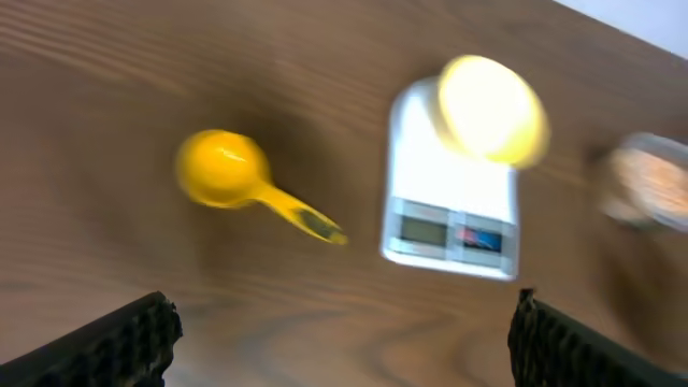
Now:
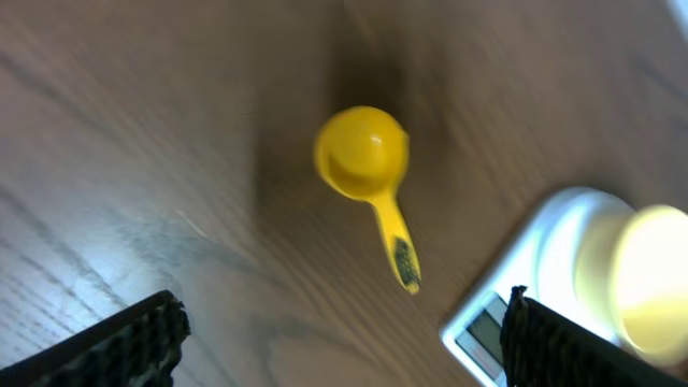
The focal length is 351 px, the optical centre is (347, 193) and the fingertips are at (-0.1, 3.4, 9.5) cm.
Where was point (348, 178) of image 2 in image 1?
[228, 193]
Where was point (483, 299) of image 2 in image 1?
[393, 208]
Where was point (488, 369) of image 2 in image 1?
[435, 254]
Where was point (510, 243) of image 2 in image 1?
[386, 157]
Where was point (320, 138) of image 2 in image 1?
[184, 178]
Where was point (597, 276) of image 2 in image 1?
[446, 133]
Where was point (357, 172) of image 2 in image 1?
[230, 184]
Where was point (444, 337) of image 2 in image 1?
[386, 255]
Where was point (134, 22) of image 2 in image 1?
out of view
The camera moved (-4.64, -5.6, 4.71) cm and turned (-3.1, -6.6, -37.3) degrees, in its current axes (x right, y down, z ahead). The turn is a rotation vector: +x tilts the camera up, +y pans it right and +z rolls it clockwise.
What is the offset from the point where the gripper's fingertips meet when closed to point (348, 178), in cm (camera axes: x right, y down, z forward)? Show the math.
In image 1: (228, 193)
Lens distortion: small
Without the rotation = (228, 193) rotated by (3.1, 6.6, 37.3) degrees = (298, 118)
Parallax in y = 118 - 178 = -60 px
Pixels from centre = 118 - 193 = -75 px
Depth = (focal length * move down - pixels from centre * move ahead) / parallax = (351 * (-5.6) - (-75) * 4.71) / (-60) = (-1965.6 - (-353.25)) / (-60) = -1612.35 / (-60) = 26.9 cm
Right of the camera = (x - centre x) * depth / focal length = (348 - 347) * 26.9 / 351 = 0.1 cm
Down from the camera = (y - centre y) * depth / focal length = (178 - 193) * 26.9 / 351 = -1.1 cm
From the fingertips = (right, down, depth) - fingertips = (0.1, -1.1, 26.9) - (-0.1, 3.4, 9.5) = (0.2, -4.5, 17.4) cm
Between the fingers? no
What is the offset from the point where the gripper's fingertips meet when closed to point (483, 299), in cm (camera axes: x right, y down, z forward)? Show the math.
In image 1: (393, 208)
Lens distortion: small
Without the rotation = (393, 208) rotated by (3.1, 6.6, 37.3) degrees = (419, 228)
Parallax in y = 228 - 299 = -71 px
Pixels from centre = 228 - 193 = 35 px
Depth = (focal length * move down - pixels from centre * move ahead) / parallax = (351 * (-5.6) - 35 * 4.71) / (-71) = (-1965.6 - 164.85) / (-71) = -2130.45 / (-71) = 30.0 cm
Right of the camera = (x - centre x) * depth / focal length = (483 - 347) * 30.0 / 351 = 11.6 cm
Down from the camera = (y - centre y) * depth / focal length = (299 - 193) * 30.0 / 351 = 9.1 cm
From the fingertips = (right, down, depth) - fingertips = (11.6, 9.1, 30.0) - (-0.1, 3.4, 9.5) = (11.7, 5.7, 20.5) cm
Between the fingers? no
